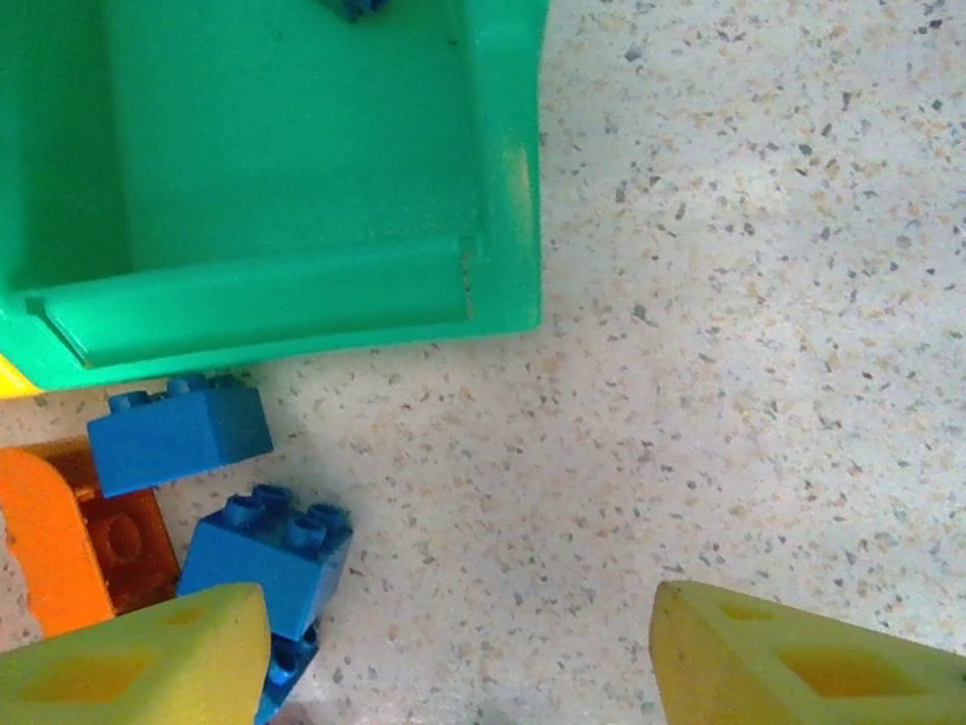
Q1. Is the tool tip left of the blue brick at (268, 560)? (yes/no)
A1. no

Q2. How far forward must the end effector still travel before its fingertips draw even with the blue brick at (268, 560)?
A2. 1.7 inches

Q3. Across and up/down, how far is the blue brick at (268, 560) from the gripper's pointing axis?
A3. left: 1.7 inches; down: 1.2 inches

